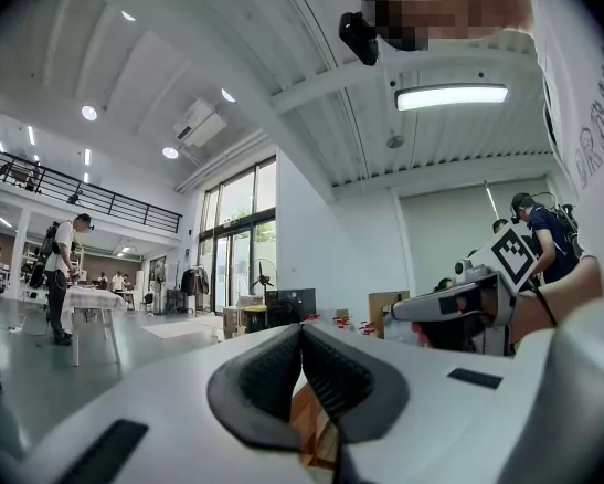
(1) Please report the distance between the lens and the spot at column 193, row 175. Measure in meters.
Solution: about 4.94 meters
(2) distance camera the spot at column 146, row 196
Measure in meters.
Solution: about 4.41 meters
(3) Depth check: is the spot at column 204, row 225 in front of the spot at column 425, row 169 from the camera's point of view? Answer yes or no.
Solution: no
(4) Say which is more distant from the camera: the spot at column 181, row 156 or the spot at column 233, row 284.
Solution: the spot at column 181, row 156
